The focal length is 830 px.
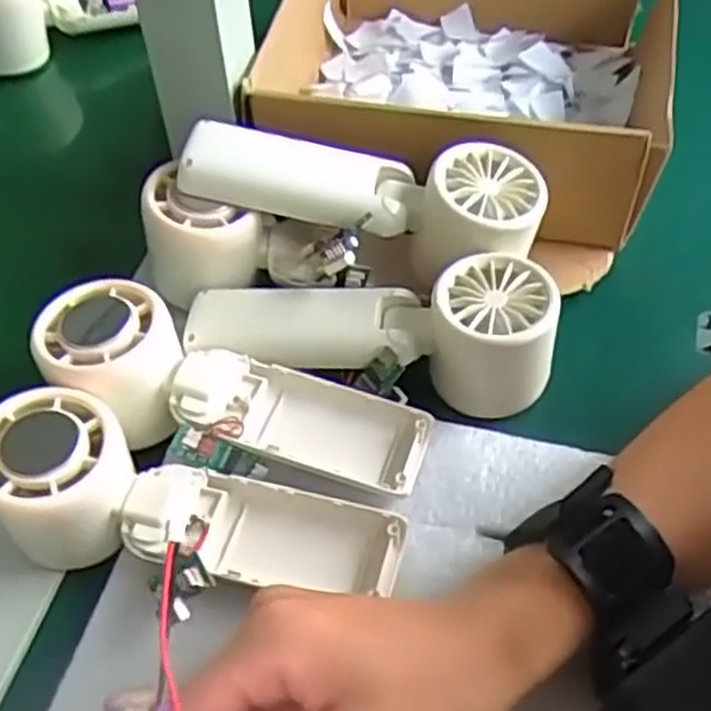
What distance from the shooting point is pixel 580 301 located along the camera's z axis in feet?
1.38

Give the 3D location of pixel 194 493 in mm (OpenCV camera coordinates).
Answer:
(-65, 56, 335)

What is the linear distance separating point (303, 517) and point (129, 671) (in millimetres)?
86

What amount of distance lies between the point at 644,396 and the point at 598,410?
2.6cm

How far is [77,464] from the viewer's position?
312mm

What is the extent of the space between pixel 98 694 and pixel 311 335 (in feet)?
0.56

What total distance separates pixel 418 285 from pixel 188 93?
0.15m

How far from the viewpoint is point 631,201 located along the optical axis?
420mm

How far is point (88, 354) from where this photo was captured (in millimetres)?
340

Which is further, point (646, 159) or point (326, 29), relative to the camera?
point (326, 29)

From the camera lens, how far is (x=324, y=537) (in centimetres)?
33.1

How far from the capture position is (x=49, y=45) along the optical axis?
57.6 centimetres

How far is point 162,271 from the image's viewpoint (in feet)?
1.36

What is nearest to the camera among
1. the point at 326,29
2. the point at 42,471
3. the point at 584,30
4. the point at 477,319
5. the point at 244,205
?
the point at 42,471

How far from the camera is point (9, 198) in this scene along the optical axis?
645mm

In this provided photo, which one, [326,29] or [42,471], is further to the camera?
[326,29]

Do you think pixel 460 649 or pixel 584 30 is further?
pixel 584 30

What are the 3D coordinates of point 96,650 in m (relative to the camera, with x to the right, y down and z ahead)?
(-0.095, 0.109, 0.302)

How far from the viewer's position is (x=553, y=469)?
0.35 m

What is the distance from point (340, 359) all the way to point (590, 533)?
0.14m

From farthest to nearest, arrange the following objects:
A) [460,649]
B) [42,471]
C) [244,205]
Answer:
[244,205], [42,471], [460,649]

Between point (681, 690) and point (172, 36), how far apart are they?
354 millimetres

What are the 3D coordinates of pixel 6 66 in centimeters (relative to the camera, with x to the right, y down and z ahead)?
(-22.5, -18.5, 57.0)
